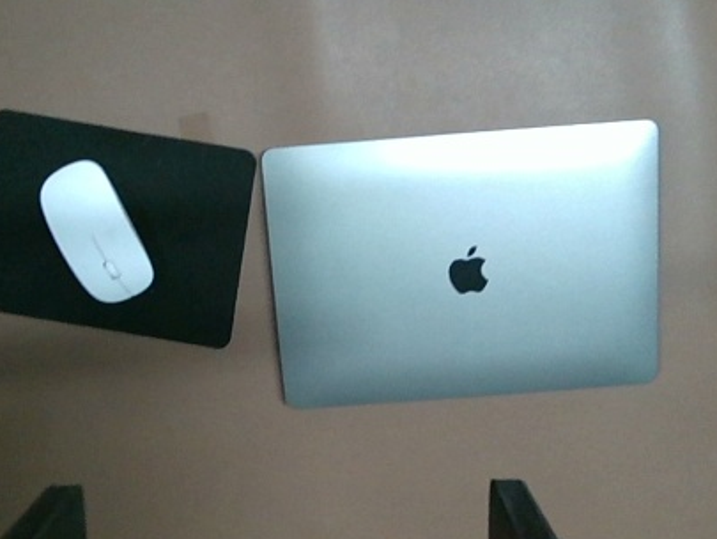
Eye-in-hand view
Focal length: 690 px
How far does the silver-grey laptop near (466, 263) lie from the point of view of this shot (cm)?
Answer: 54.1 cm
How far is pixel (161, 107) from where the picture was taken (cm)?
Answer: 51.4 cm
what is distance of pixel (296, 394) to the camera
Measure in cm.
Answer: 56.0 cm
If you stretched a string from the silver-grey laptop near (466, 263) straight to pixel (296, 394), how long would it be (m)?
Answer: 0.172 m
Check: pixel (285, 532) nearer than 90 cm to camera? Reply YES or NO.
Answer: YES
